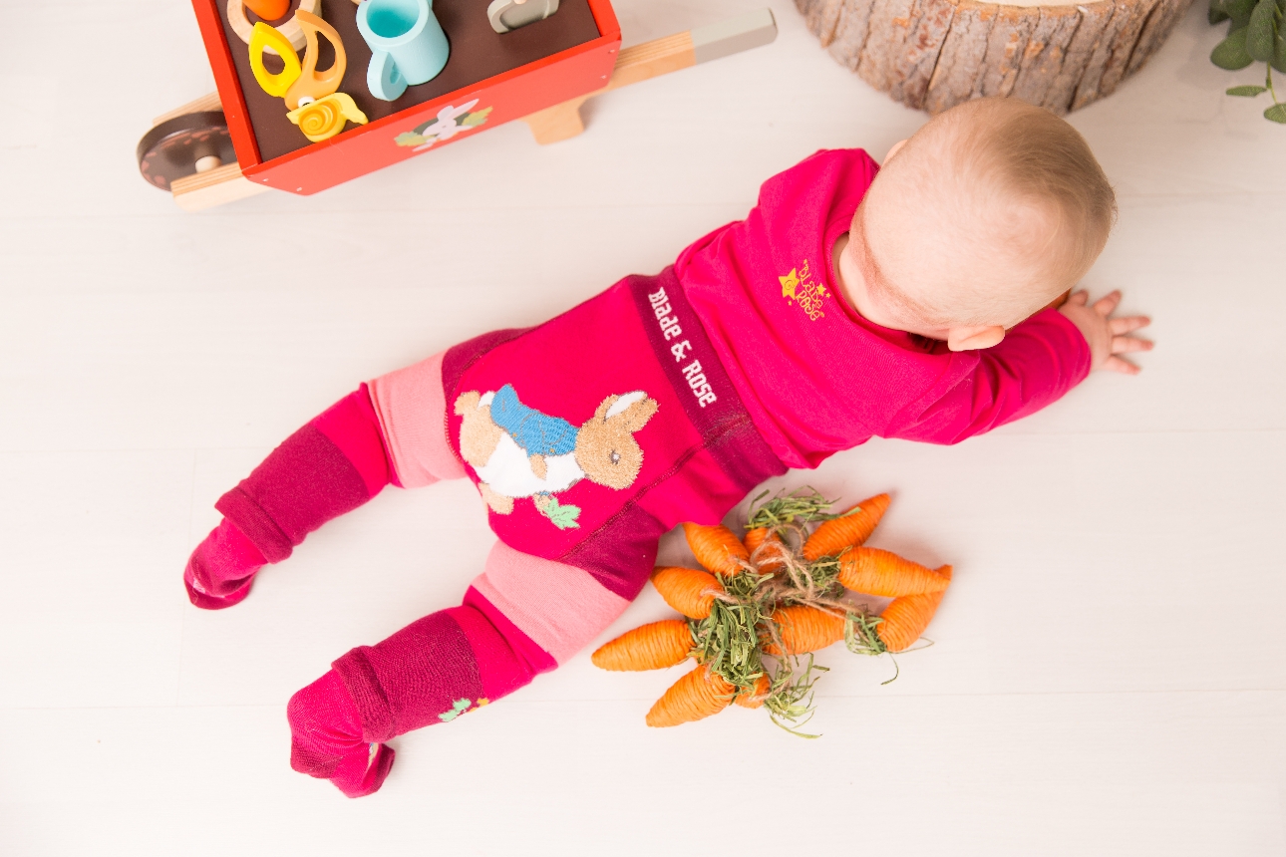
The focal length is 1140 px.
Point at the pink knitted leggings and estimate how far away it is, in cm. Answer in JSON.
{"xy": [420, 649], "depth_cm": 72.9}
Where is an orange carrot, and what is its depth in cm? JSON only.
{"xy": [887, 573], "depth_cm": 76.5}
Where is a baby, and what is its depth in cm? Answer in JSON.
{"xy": [693, 401], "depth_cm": 71.0}
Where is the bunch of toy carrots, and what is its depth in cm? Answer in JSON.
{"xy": [776, 608], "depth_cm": 78.0}
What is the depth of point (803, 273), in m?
0.665
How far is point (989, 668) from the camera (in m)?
0.795
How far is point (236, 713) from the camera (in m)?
0.795
